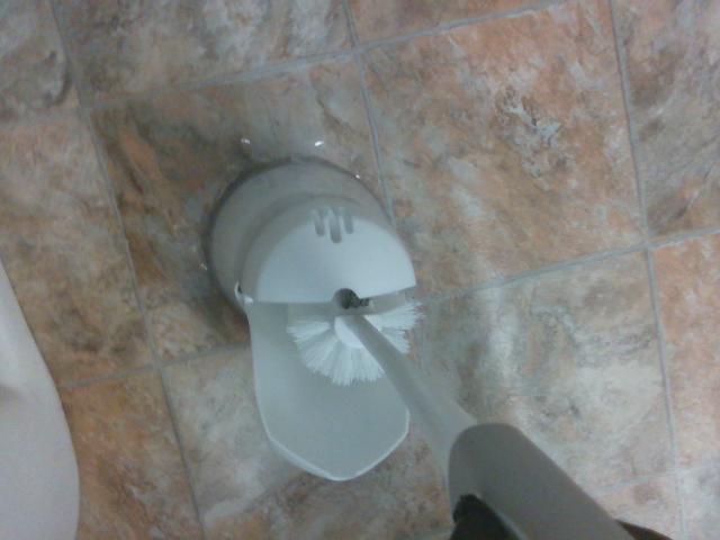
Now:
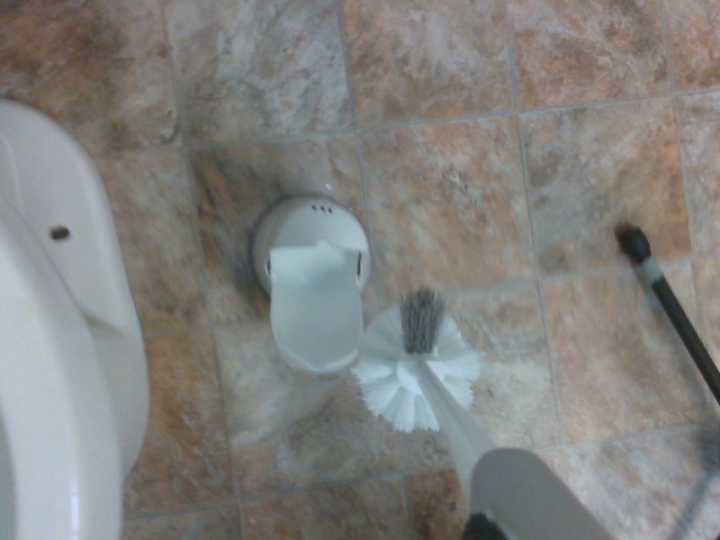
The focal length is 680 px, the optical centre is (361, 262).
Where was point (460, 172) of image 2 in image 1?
[524, 98]
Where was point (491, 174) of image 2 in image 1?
[572, 96]
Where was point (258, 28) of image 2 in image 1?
out of view
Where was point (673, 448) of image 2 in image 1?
out of view
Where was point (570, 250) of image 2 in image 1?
[693, 200]
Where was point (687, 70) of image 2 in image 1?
out of view
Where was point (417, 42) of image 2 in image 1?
out of view
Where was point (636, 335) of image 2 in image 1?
out of view
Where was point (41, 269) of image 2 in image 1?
out of view
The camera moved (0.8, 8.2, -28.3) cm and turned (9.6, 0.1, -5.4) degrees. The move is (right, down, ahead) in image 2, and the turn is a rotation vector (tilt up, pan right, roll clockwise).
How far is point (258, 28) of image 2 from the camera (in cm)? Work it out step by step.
In image 1: out of view, so can't triangulate
Depth ≈ 78.5 cm
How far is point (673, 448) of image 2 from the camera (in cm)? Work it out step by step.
In image 1: out of view, so can't triangulate
Depth ≈ 84.6 cm
